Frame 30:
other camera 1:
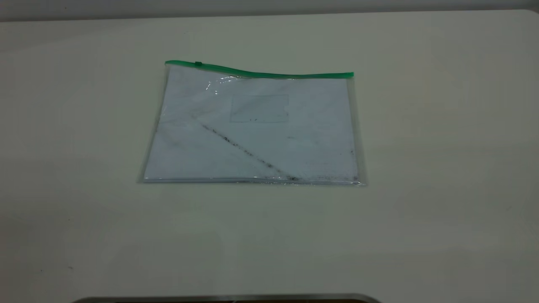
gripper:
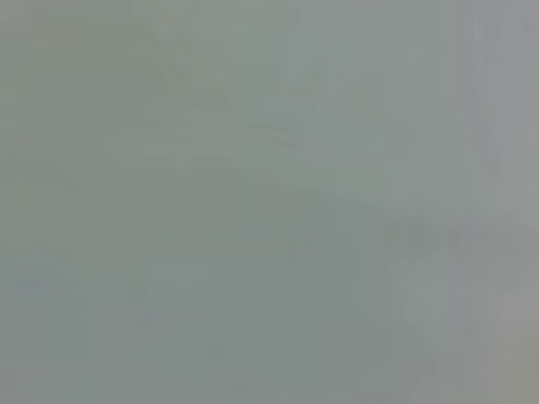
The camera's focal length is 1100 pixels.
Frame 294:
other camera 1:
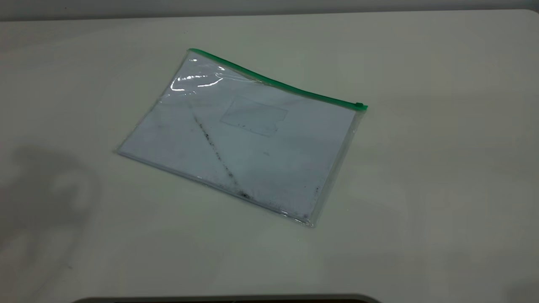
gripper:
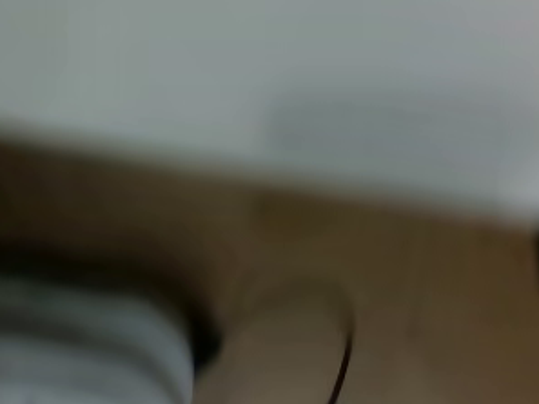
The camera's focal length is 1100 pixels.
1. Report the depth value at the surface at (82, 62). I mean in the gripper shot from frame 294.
16.9 inches
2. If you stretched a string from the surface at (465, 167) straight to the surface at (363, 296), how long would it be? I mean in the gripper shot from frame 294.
9.2 inches
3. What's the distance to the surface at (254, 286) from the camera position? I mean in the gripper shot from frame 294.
26.1 inches
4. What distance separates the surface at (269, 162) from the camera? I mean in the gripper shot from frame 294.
17.4 inches
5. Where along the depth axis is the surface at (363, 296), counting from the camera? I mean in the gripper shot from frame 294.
26.3 inches
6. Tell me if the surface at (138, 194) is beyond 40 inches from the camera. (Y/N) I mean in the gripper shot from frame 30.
N
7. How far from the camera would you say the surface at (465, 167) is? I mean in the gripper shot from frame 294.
17.5 inches
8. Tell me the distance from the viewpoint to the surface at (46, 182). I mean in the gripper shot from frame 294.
25.3 inches
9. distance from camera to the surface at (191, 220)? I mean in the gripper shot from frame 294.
25.7 inches
